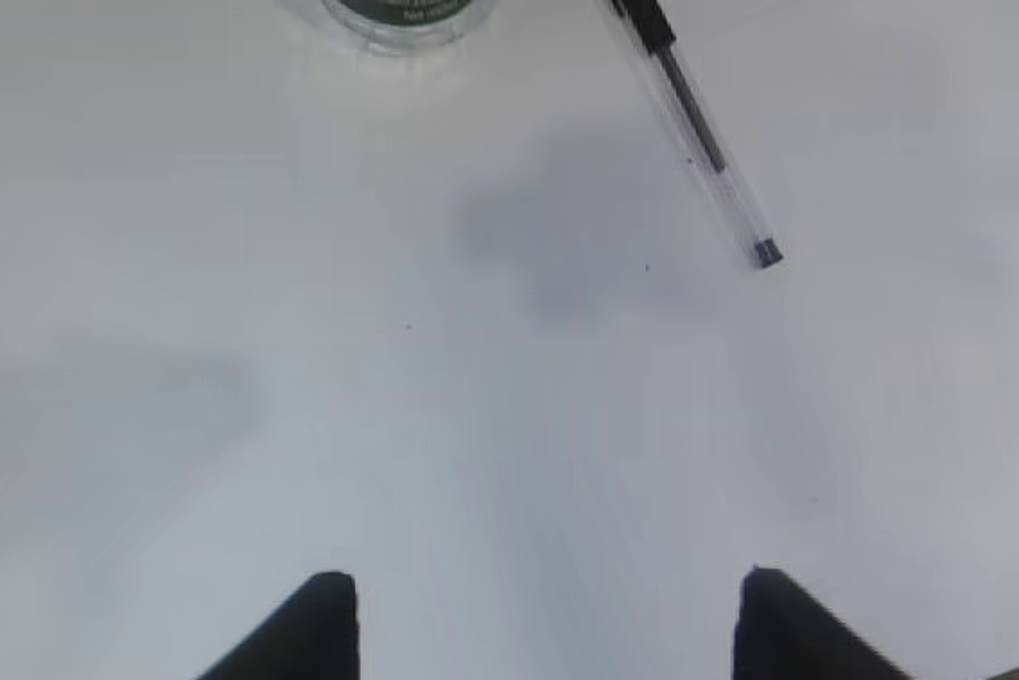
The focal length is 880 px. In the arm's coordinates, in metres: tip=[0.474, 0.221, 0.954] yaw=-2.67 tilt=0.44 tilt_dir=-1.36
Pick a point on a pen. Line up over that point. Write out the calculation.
Pen: at (661, 49)
Spot straight below the gripper: (476, 526)
Offset right in the picture ~ 0.060 m
Offset up in the picture ~ 0.162 m
Picture right, in the arm's axes = (cos(yaw), sin(yaw)) = (cos(-2.67), sin(-2.67)) = (-0.891, -0.454)
Picture up, in the arm's axes = (-sin(yaw), cos(yaw)) = (0.454, -0.891)
Move = offset right * picture right + offset up * picture up = 0.060 * (-0.891, -0.454) + 0.162 * (0.454, -0.891) = (0.020, -0.172) m
Goal = tip + move = (0.474, 0.221) + (0.020, -0.172) = (0.494, 0.049) m
Distance to move = sqrt(0.020**2 + (-0.172)**2) = 0.173 m
Lined up before moving (within 0.02 m)? 0.173 >= 0.02, so no
